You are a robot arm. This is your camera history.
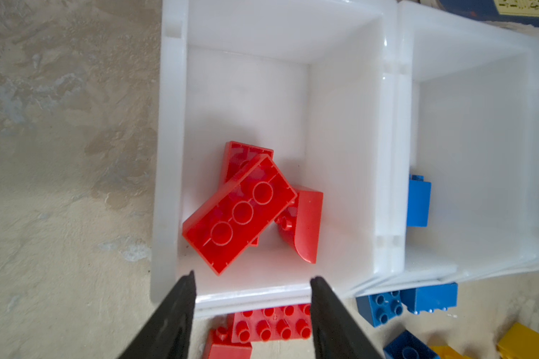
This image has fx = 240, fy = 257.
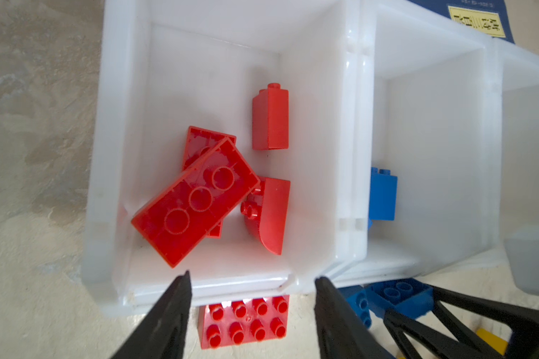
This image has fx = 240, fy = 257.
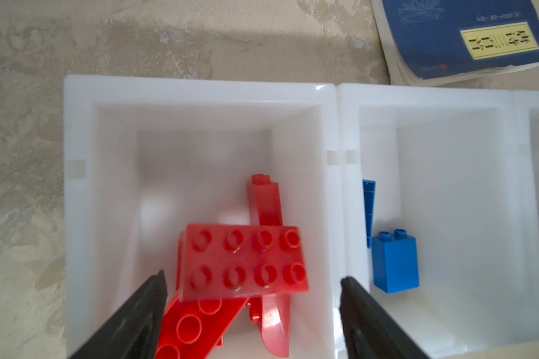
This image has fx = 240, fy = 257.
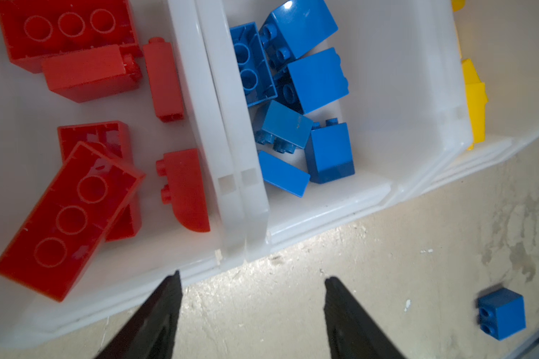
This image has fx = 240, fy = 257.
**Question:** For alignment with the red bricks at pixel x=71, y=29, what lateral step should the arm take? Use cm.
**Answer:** left 10.2

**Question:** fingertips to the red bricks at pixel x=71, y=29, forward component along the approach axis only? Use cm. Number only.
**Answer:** 9.2

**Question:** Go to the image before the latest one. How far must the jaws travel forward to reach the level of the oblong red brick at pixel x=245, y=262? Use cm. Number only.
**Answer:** 2.2

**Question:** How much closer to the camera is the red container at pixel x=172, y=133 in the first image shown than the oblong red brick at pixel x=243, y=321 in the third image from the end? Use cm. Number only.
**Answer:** 6.6

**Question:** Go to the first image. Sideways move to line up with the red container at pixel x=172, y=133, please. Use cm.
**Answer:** left 3.3

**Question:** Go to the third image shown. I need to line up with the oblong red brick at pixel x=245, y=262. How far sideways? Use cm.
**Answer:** left 0.3

